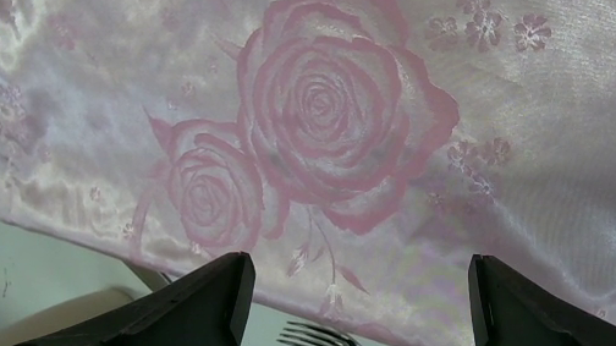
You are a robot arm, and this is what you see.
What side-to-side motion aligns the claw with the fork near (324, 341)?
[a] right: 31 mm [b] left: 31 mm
b
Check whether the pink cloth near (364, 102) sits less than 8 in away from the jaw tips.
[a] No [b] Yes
b
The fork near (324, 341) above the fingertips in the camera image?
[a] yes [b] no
b
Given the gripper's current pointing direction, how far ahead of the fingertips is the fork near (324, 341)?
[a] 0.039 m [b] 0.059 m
b
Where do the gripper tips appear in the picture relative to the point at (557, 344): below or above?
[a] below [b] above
b
